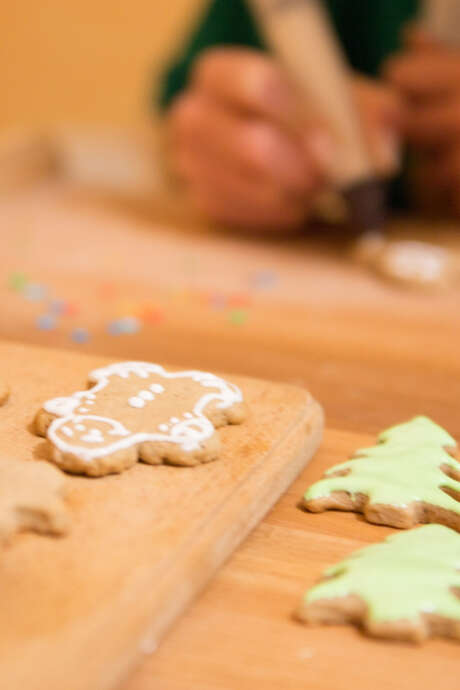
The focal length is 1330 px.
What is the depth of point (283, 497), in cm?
48.8
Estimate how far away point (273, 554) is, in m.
0.458
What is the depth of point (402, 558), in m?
0.443
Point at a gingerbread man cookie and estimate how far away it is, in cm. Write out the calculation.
Position in the image: (140, 418)
Opposite edges: (38, 432), (242, 404)
Apparent span = √((242 - 38)² + (432 - 404)²) = 206 px
Real span ≈ 7.5 cm
Depth = focal length · real span / apparent span = 1330 · 7.5 / 206 = 48.4 cm
